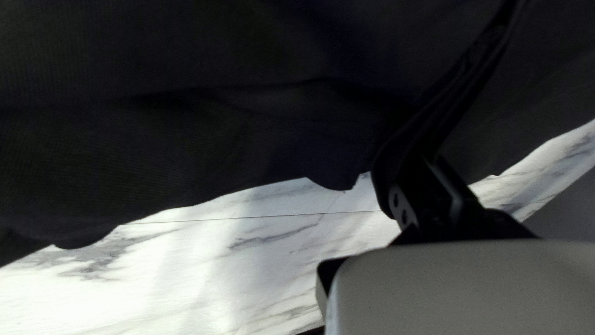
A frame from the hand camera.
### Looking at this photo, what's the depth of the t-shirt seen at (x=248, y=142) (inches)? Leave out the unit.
5.6

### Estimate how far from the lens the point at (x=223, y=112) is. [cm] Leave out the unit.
12.4

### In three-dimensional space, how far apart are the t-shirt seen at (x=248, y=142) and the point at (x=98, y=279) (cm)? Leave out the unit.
12.8

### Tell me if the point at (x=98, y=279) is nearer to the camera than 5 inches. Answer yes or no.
no

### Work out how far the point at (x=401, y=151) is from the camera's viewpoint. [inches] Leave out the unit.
6.0

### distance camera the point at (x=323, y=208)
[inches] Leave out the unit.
9.3

